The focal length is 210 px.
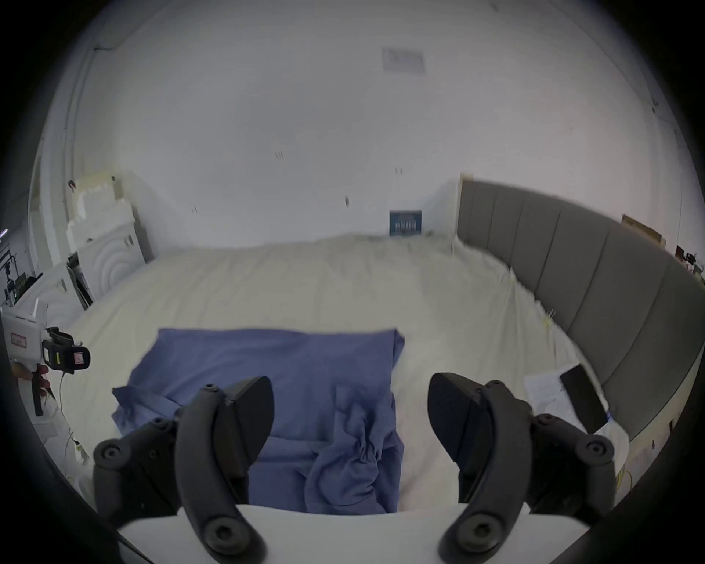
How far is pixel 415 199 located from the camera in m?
1.028

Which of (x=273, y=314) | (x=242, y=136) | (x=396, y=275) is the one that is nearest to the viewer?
(x=273, y=314)

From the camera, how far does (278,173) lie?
96.3 cm

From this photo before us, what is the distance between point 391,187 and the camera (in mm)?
1003

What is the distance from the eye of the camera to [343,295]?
563mm

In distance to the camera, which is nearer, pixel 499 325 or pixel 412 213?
pixel 499 325

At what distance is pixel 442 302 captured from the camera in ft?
1.617

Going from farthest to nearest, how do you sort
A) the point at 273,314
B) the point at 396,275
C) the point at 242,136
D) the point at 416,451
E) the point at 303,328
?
the point at 242,136 → the point at 396,275 → the point at 273,314 → the point at 303,328 → the point at 416,451

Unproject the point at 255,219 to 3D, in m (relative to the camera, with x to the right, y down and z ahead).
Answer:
(-0.557, -0.361, 1.081)

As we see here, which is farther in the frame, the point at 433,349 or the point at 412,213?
the point at 412,213

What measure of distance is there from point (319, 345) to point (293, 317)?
13.8 centimetres

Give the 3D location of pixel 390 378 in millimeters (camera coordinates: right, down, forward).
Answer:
(64, 161, 323)

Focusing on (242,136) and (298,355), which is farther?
(242,136)

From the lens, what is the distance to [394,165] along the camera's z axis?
94.4cm

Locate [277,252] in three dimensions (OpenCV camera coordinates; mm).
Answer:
(-347, -137, 910)

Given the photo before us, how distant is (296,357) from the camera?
374 millimetres

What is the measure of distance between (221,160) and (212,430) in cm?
133.8

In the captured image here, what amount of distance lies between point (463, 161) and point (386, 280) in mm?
871

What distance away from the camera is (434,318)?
45.0cm

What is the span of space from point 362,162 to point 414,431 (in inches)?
42.52

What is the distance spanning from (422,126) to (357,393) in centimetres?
116.0

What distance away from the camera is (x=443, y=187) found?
3.238 ft

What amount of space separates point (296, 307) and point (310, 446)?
0.351m
